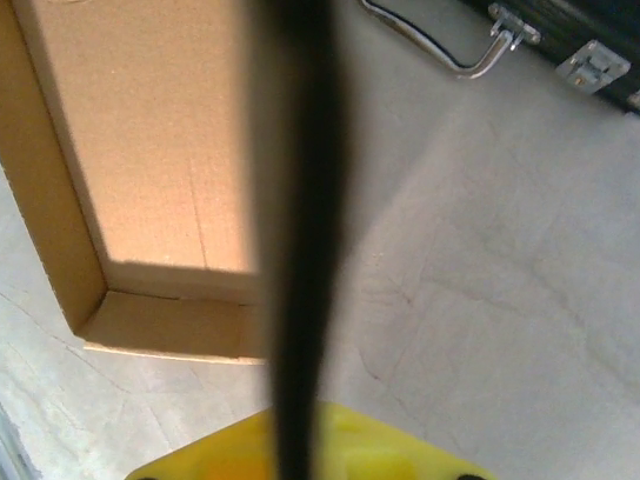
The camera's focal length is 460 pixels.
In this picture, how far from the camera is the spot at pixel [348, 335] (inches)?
11.9
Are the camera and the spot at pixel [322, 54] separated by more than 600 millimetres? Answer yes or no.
no
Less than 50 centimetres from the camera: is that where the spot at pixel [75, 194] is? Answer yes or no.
yes
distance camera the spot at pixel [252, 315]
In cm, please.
29.0
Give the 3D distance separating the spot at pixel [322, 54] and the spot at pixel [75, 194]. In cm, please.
17.8
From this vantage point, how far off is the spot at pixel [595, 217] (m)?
0.303
